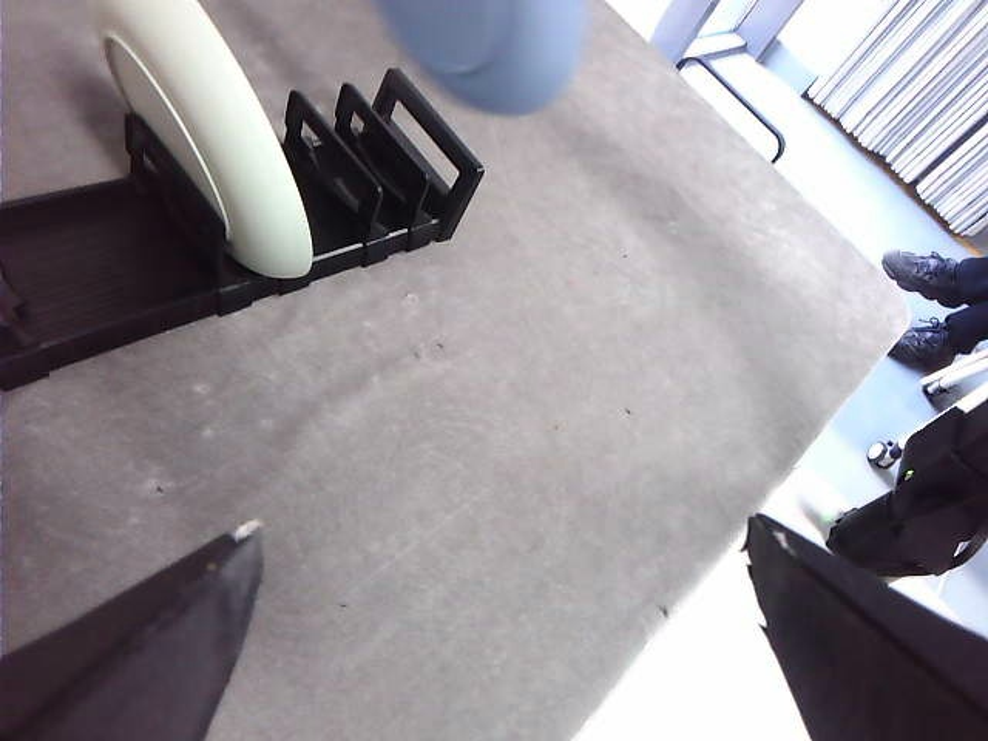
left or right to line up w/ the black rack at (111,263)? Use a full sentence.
Measured against the claw, the black rack at (111,263) lies left.
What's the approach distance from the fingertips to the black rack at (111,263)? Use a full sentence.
Looking down the gripper's axis, the fingertips are behind the black rack at (111,263) by 34.2 cm.
